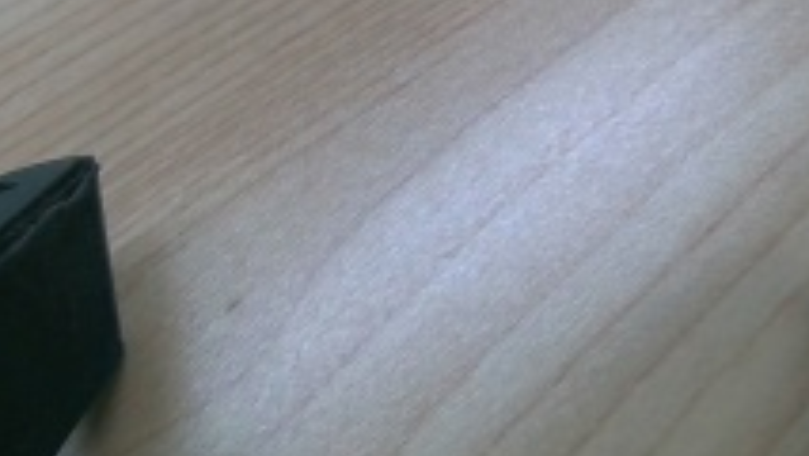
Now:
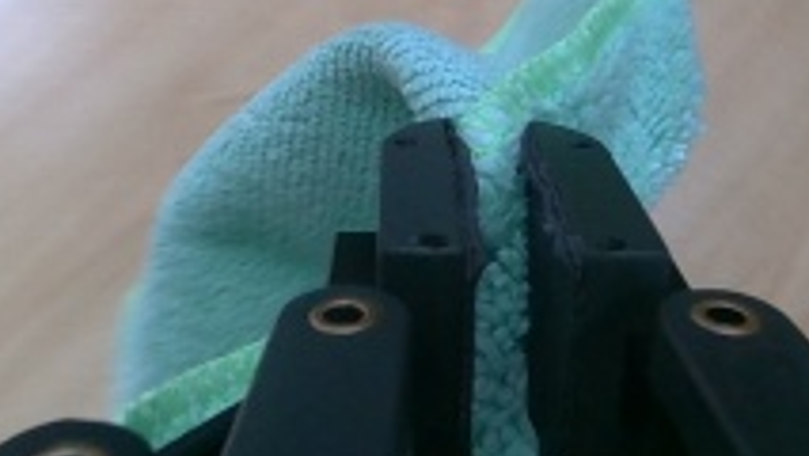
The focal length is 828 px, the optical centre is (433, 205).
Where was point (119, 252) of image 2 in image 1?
out of view
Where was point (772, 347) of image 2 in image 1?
on the gripper
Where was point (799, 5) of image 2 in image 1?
out of view
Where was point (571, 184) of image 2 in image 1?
on the gripper
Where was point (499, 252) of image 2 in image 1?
moved
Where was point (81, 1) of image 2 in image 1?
out of view
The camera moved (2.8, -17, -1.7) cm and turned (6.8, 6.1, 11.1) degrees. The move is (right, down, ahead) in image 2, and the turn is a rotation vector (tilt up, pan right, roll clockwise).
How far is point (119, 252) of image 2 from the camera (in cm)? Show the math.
Same point in image 1: out of view, so can't triangulate
Depth ≈ 21.8 cm
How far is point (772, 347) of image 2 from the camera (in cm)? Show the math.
Same point in image 1: it moves with the camera, so can't triangulate
Depth ≈ 7.0 cm
